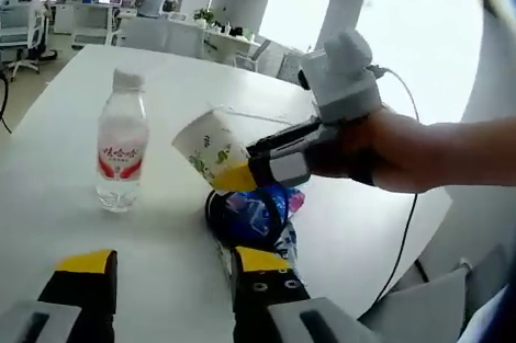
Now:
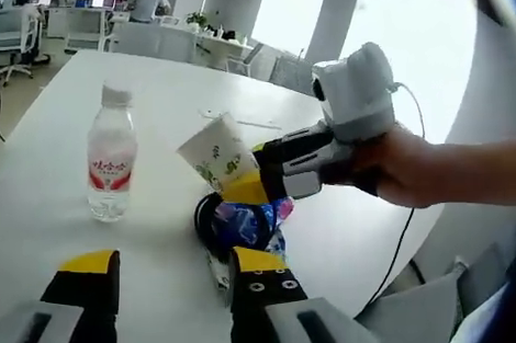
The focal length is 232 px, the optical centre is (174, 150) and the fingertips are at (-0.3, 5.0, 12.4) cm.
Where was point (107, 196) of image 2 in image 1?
[116, 185]
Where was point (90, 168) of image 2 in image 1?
[100, 154]
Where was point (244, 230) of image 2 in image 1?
[255, 222]
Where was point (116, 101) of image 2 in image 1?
[128, 85]
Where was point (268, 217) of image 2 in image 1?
[279, 209]
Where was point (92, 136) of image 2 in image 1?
[103, 121]
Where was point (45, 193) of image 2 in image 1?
[51, 185]
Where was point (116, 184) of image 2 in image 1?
[126, 172]
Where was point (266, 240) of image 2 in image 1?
[277, 232]
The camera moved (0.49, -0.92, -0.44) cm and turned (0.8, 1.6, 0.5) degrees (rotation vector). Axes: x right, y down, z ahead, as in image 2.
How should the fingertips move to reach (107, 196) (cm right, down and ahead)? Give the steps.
Match in image 1: (116, 185)
Lens distortion: small
Corrected for the turn = (116, 185) rotated by (-0.8, -1.6, -0.5) degrees = (109, 189)
Shift in y = 189 - 196 = -7 px, too small to triangulate
Depth ≈ 25.3 cm
Right of the camera ≈ -7.7 cm
Down from the camera ≈ 5.3 cm
Offset = (right, down, depth) - fingertips = (-7.7, 5.3, 25.3) - (-0.3, 5.0, 12.4) = (-7.4, 0.3, 12.9) cm
Between the fingers? no
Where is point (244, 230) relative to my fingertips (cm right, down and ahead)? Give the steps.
Match in image 1: (255, 222)
Lens distortion: small
Corrected for the turn = (255, 222) rotated by (-0.8, -1.6, -0.5) degrees = (249, 224)
Shift in y = 224 - 230 = -6 px, too small to triangulate
Depth ≈ 28.9 cm
Right of the camera ≈ 9.4 cm
Down from the camera ≈ 10.9 cm
Offset = (right, down, depth) - fingertips = (9.4, 10.9, 28.9) - (-0.3, 5.0, 12.4) = (9.7, 5.9, 16.5) cm
Between the fingers? no
